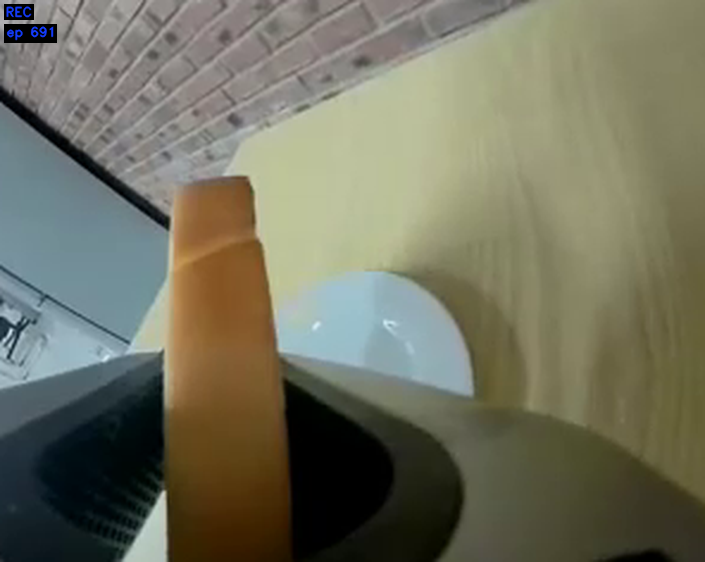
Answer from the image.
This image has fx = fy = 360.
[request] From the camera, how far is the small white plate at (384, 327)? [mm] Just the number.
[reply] 226
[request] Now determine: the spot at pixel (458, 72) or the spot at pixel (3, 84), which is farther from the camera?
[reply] spot at pixel (3, 84)
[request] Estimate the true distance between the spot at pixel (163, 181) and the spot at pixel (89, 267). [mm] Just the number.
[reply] 469
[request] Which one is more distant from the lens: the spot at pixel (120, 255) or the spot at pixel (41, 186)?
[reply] spot at pixel (120, 255)
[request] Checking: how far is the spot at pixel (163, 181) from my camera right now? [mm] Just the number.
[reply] 1188
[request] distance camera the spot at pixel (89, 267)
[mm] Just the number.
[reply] 1165
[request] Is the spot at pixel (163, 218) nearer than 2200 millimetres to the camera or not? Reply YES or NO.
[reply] YES
